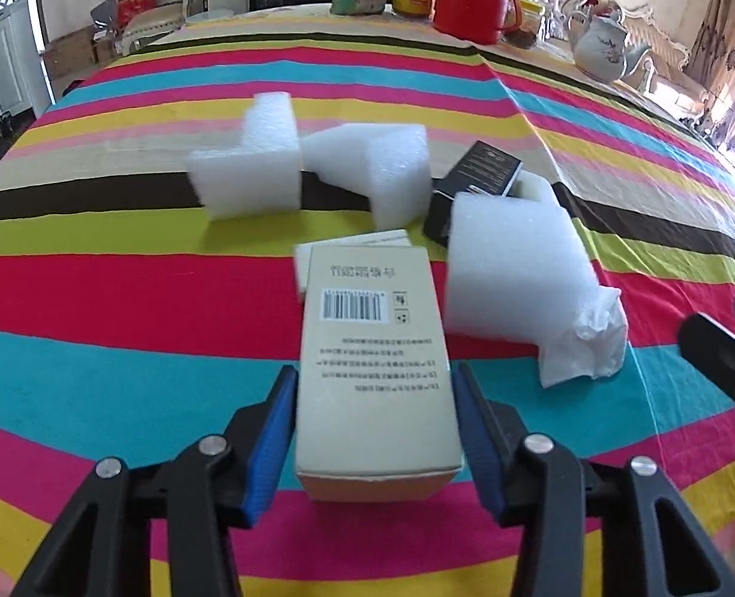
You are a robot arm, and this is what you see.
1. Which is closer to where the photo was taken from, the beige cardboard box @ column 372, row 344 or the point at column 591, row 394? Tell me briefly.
Going with the beige cardboard box @ column 372, row 344.
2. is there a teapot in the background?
yes, near the far end of the table
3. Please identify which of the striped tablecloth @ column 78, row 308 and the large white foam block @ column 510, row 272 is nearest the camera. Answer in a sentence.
The large white foam block sits closer.
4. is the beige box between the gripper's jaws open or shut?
it's shut
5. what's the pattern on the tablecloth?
it has bold stripes in lots of different colours.
